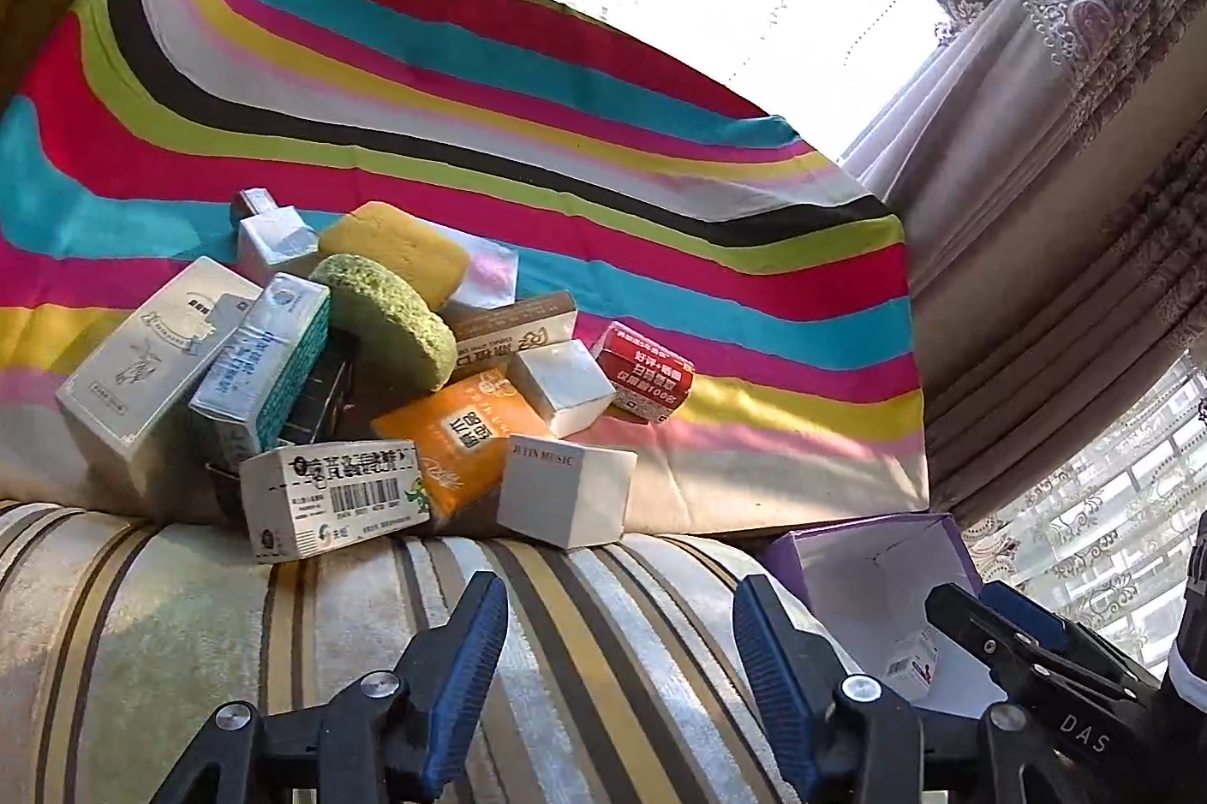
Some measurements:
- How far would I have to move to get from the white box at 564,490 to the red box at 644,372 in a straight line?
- approximately 110 mm
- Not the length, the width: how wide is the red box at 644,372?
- approximately 61 mm
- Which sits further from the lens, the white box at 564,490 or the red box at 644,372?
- the red box
